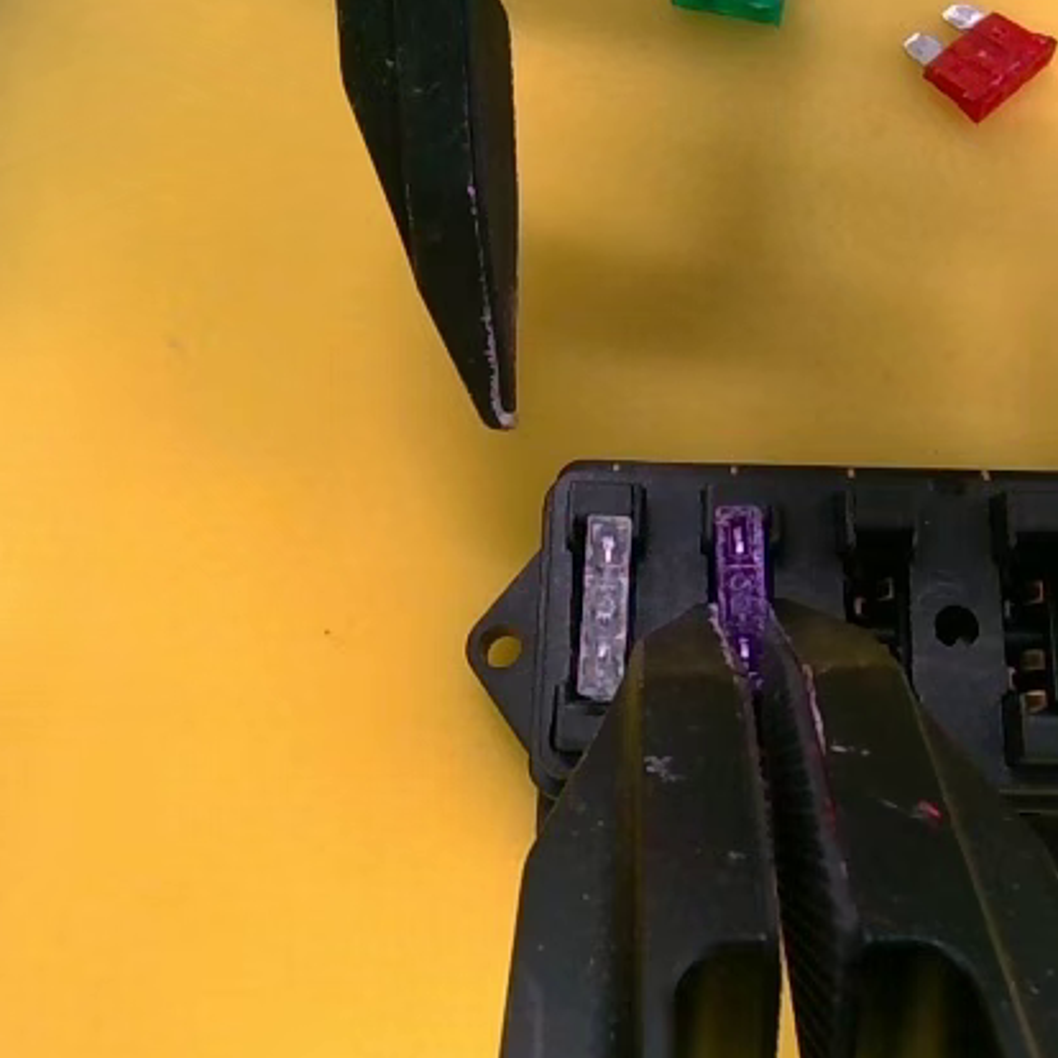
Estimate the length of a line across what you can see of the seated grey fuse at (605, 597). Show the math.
True size ≈ 2.0 cm
Opposite edges: (598, 701), (612, 515)
Apparent size = √((612 − 598)² + (701 − 515)²) = 187 px
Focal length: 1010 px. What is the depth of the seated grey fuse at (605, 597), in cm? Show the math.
Distance = focal length × true size ÷ apparent size = 1010 × 2.0 ÷ 187 = 10.8 cm
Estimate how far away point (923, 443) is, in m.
0.14
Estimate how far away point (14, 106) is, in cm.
15.6
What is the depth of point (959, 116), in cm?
15.8
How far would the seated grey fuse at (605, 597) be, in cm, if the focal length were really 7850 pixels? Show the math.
Distance = focal length × true size ÷ apparent size = 7850 × 2.0 ÷ 187 = 84.0 cm
